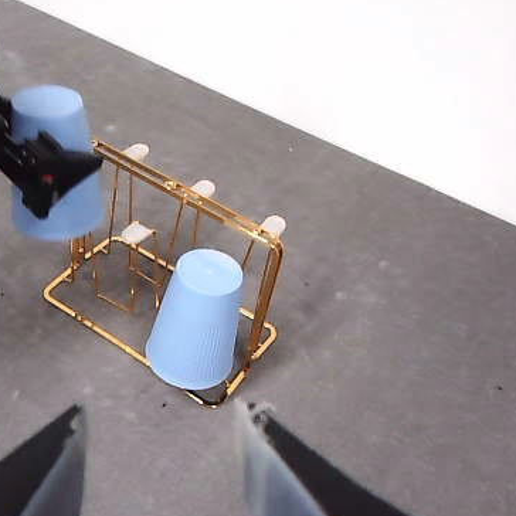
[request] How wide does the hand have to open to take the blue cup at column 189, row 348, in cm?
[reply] It's about 6.9 cm across.
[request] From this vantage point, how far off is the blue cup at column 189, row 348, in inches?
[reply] It's 21.1 in away.
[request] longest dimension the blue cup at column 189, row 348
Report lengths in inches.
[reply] 4.8 in or so.
